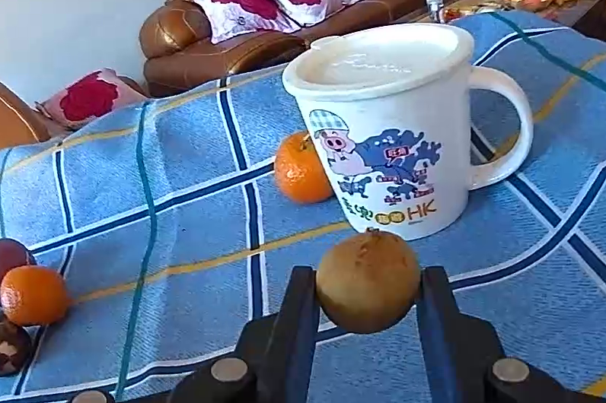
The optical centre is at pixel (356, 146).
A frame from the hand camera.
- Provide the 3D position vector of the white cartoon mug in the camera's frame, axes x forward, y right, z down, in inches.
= (8.4, 0.6, -0.4)
